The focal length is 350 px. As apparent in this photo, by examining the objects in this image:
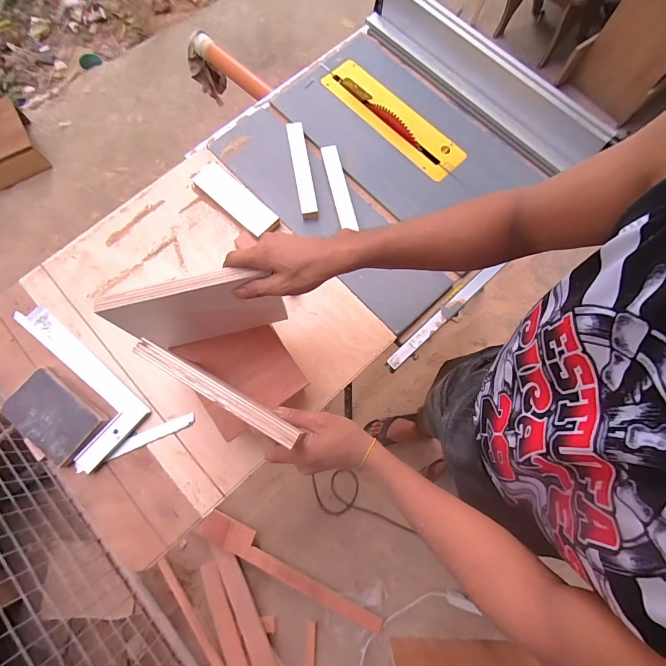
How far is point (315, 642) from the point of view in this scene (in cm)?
112.4

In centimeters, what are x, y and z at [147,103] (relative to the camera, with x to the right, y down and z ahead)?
(-92.5, -113.8, 177.1)

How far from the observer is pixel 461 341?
146.2cm

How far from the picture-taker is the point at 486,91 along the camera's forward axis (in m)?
0.747

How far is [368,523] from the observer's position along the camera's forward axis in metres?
1.291

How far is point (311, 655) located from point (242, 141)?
4.913ft

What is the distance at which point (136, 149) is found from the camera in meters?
1.717

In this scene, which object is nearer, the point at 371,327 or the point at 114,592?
the point at 371,327

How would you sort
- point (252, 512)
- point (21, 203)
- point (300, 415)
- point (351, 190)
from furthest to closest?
point (21, 203) > point (252, 512) > point (351, 190) > point (300, 415)

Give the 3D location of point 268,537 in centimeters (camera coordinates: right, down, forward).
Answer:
(-24.1, 75.4, 126.9)

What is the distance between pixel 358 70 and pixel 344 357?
633mm

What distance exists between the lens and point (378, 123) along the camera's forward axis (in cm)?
75.5

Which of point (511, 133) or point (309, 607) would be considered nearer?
point (511, 133)

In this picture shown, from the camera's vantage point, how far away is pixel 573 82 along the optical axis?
1.664 m

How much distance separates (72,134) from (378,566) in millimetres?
2340

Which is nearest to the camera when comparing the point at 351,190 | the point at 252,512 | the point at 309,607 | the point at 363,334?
the point at 363,334

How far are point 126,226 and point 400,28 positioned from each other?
0.717 metres

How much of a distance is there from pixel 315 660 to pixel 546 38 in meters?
3.014

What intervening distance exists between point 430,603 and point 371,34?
1.568 metres

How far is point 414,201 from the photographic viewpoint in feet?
2.330

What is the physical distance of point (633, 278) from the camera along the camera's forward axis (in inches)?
9.00

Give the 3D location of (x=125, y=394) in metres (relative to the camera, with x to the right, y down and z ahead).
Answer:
(-0.361, 0.108, 0.602)

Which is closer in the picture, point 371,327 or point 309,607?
point 371,327
